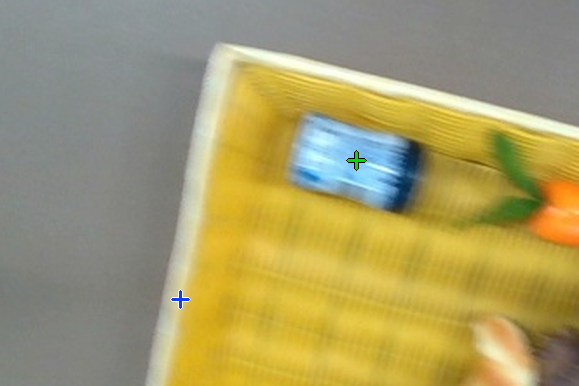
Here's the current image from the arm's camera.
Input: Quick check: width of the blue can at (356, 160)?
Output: 1.7 in
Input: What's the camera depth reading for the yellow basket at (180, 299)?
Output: 16.0 in
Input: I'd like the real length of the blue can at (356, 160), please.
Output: 3.1 in
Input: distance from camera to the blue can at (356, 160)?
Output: 16.1 in
